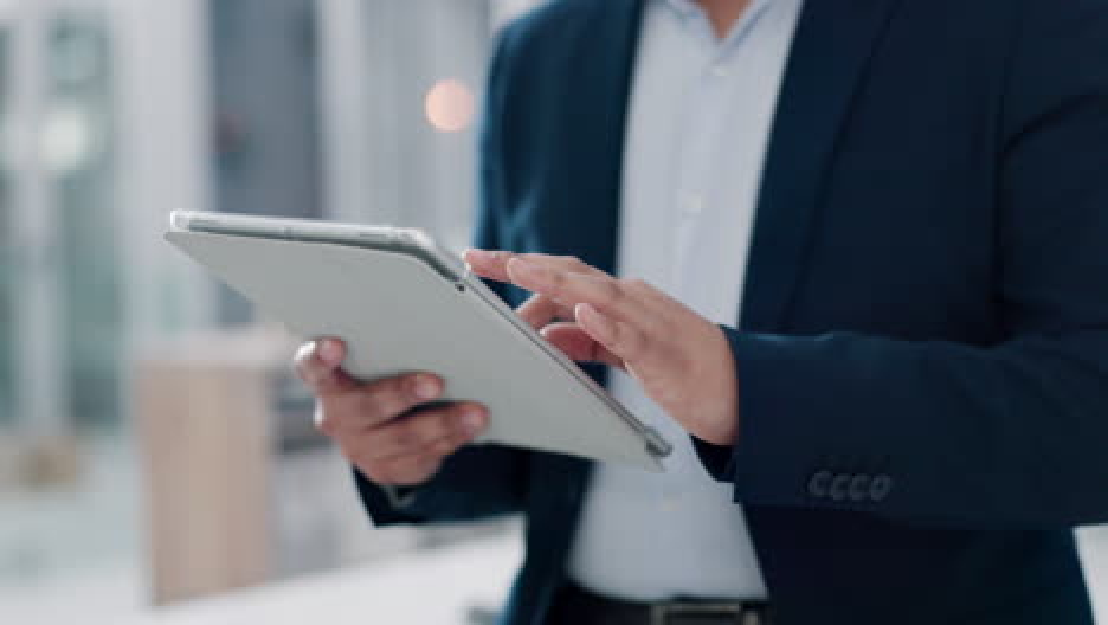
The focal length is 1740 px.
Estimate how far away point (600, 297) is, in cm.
80.0
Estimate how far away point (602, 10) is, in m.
1.117
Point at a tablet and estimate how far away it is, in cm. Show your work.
Position in the image: (417, 325)
Edges: (176, 211), (664, 453)
Size in pixels = √((664 - 176)² + (453 - 211)²) = 545 px
True size ≈ 27.5 cm
Distance from the camera = focal length · true size / size in pixels = 1740 · 27.5 / 545 = 87.8 cm
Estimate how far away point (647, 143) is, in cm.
106.4
